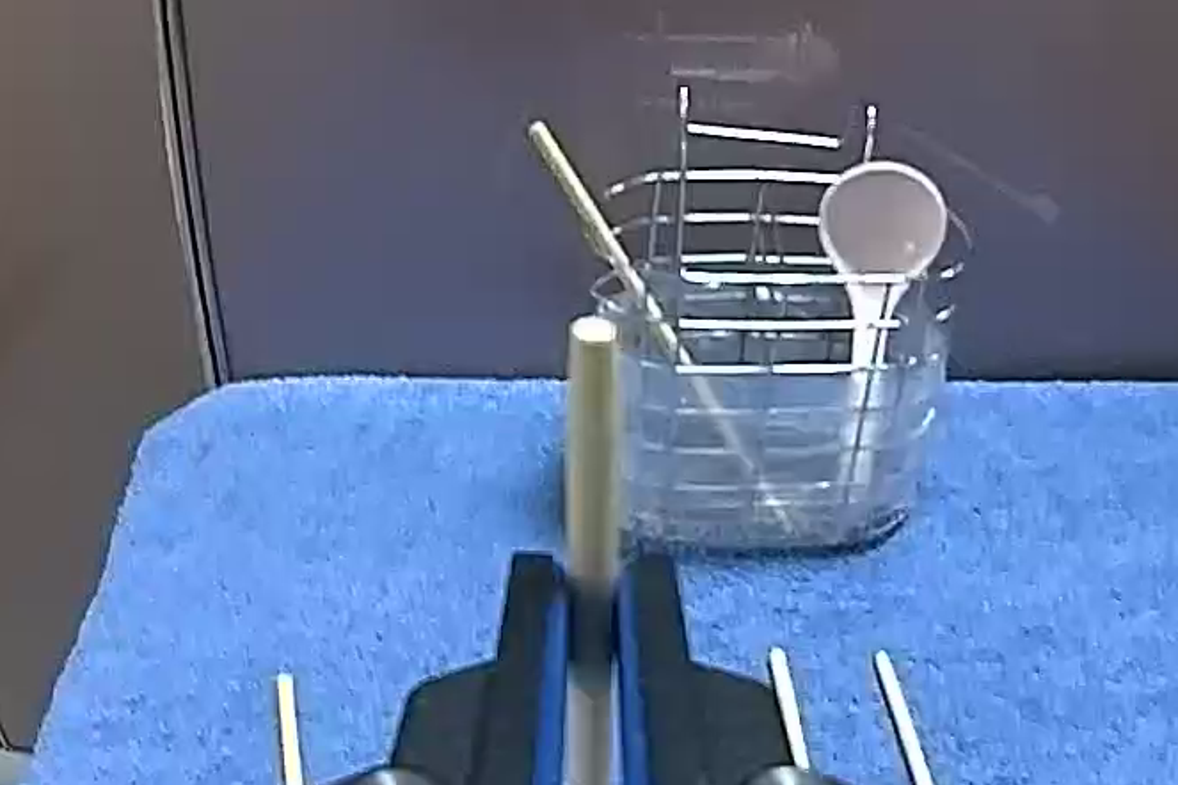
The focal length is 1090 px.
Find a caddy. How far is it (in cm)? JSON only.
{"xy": [780, 414], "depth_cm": 41.1}
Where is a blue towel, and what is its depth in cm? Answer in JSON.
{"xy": [1109, 521], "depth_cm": 45.8}
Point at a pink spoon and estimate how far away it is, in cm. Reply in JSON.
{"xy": [882, 228], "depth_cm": 41.9}
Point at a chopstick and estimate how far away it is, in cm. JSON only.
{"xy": [589, 503], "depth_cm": 12.5}
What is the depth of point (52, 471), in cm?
59.1
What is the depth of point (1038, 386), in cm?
54.8
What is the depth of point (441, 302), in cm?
54.0
